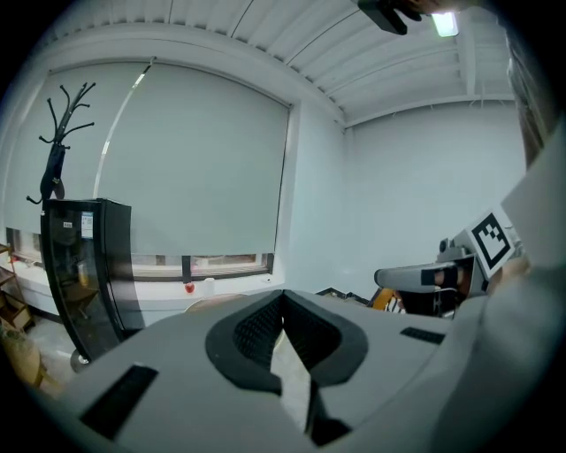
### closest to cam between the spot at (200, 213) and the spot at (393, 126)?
The spot at (200, 213).

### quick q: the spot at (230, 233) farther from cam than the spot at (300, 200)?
No.

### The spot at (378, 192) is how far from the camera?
1.61 m.

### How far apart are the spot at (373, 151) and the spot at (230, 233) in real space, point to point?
2.23 m.

